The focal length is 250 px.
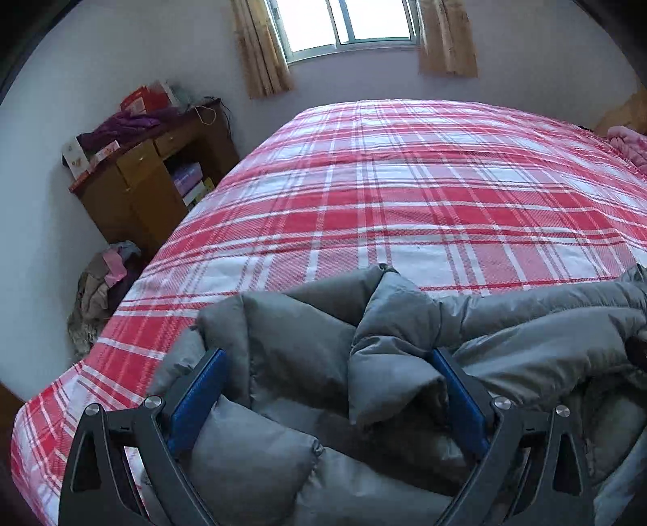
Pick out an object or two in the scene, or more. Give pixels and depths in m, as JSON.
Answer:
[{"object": "red-and-white checked bed", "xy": [404, 194], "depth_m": 0.250}, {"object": "padded grey quilted jacket", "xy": [404, 364], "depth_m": 0.091}]

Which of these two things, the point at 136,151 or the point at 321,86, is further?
the point at 321,86

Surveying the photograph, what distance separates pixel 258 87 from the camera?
1353mm

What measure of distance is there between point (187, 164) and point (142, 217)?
61.9 centimetres

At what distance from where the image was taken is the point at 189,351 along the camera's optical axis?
112mm

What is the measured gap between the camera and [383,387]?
8.6 cm

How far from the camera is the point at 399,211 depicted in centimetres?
23.0

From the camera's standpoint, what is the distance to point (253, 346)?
0.12 meters

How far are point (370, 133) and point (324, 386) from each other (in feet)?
1.61

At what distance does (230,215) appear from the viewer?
0.30m

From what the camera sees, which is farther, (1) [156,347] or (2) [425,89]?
(2) [425,89]

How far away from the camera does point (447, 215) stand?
0.704 ft

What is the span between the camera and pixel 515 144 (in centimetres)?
33.3

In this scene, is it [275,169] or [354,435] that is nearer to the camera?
[354,435]

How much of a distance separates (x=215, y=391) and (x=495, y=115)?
3.071ft

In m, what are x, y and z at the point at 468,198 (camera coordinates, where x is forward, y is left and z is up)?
(0.229, -0.154, 0.087)

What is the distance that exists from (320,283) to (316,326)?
30 mm

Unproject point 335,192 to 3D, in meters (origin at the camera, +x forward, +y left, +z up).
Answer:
(0.278, -0.011, 0.100)
